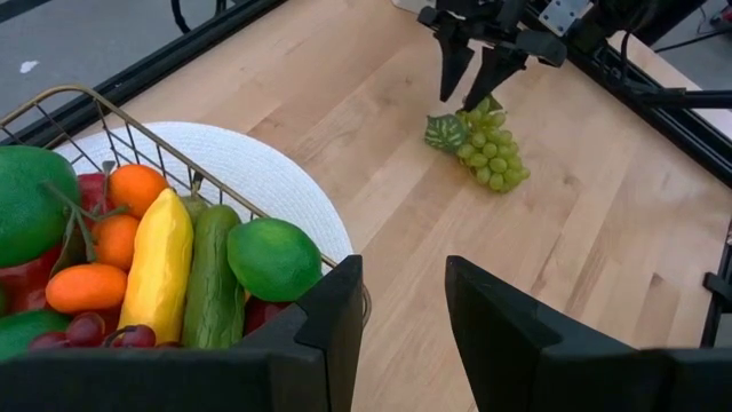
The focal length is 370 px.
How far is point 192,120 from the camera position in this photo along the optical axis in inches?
16.27

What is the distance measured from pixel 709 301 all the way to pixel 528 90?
15.47 inches

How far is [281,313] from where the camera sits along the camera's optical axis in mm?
70

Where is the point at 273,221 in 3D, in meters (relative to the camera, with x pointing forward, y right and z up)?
(0.243, -0.062, -0.008)

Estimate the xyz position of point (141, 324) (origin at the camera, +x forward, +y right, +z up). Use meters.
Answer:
(0.221, -0.137, -0.069)

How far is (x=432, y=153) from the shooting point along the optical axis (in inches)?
18.97

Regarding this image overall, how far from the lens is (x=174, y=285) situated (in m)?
0.24

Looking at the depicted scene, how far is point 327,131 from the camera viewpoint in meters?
0.45

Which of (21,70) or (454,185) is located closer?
(454,185)

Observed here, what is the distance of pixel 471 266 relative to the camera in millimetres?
96

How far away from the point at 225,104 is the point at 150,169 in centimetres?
17.9

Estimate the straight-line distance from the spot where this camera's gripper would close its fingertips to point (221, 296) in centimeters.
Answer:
17.7

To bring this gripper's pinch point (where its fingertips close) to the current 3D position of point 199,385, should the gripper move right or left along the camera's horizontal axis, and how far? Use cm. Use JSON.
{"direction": "left", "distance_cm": 2.7}

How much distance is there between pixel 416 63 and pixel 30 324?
1.639 feet

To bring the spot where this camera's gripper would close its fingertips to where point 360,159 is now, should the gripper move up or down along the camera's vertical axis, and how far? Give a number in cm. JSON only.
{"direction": "up", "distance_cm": 8.0}

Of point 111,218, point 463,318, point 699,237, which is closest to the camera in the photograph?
point 463,318

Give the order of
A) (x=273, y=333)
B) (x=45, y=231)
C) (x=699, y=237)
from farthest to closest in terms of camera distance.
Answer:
(x=699, y=237) > (x=45, y=231) > (x=273, y=333)

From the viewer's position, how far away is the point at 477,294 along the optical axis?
0.261 feet

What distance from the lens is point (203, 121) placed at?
416 millimetres

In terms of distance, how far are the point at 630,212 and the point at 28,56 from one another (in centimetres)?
177.4

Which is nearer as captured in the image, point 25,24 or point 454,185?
point 454,185

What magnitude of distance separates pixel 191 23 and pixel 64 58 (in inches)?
17.50

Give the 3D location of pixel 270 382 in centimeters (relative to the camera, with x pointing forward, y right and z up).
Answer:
(3.7, -1.0, -1.7)

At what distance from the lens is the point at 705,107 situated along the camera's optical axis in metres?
0.56

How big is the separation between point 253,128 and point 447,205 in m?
0.25

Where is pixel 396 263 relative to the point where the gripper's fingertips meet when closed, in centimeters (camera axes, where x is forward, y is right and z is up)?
(30.5, 2.1, -4.2)

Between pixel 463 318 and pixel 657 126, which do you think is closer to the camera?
pixel 463 318
